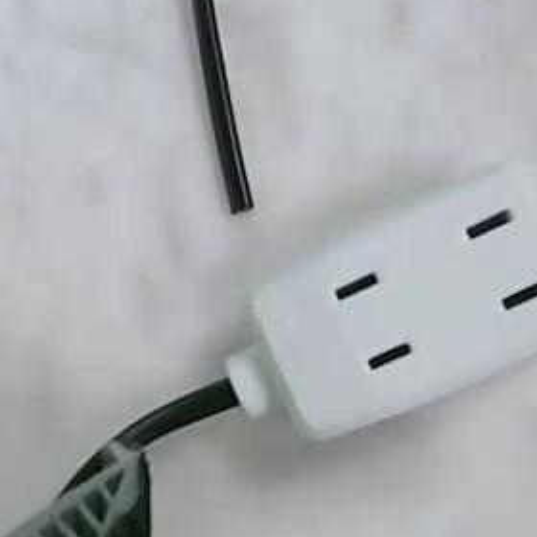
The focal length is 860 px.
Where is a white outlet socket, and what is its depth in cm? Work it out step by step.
Pixel: (422, 303)
Endpoints: (360, 222), (437, 400)
Span in the image = sqrt((437 - 360)**2 + (400 - 222)**2) = 194 px
Real span ~ 2.9 cm
Depth = focal length * real span / span in the image = 860 * 2.9 / 194 = 12.9 cm
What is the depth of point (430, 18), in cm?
15.0
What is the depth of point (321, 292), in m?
0.13
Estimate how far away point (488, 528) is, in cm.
14.4
